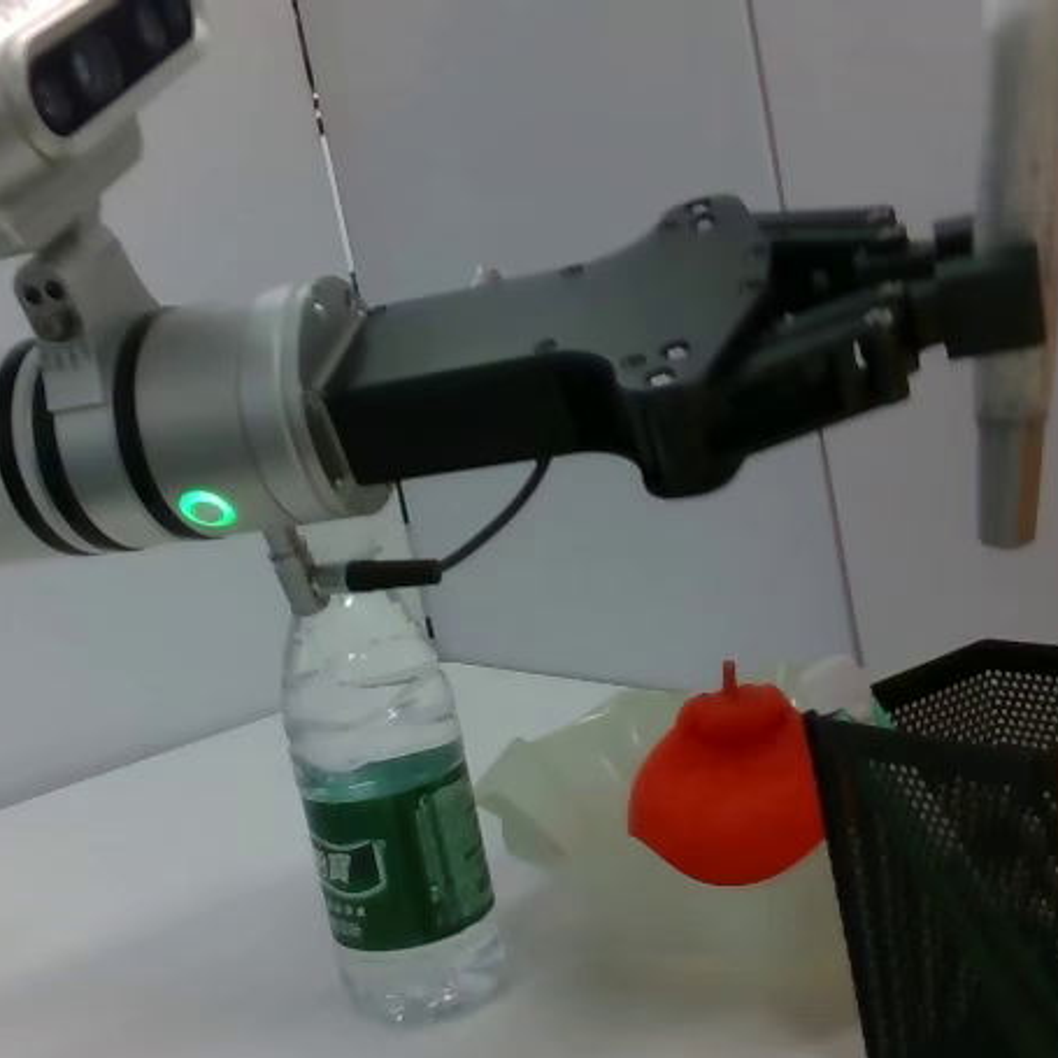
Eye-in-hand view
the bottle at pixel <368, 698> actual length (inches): 5.8
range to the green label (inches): 18.7
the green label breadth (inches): 2.2
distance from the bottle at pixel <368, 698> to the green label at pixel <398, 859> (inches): 2.2
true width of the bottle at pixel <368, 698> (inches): 2.3
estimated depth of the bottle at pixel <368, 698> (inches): 18.7
